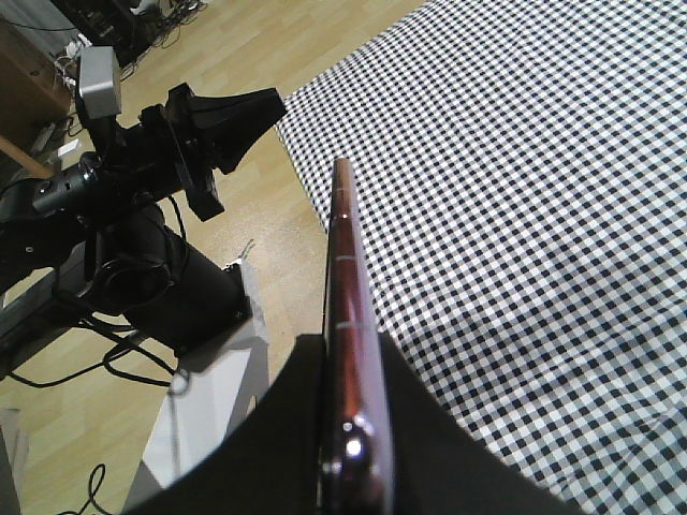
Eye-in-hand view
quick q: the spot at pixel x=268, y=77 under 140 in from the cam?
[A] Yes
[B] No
A
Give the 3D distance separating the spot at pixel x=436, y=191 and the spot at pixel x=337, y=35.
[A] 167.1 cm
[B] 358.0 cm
A
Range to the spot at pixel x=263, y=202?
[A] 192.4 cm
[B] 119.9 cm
A
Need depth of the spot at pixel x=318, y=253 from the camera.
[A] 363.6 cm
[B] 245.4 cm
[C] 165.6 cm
C
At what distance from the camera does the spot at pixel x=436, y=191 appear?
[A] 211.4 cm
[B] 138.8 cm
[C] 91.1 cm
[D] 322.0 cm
C
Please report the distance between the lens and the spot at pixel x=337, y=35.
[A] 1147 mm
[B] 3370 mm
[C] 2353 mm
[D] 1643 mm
C
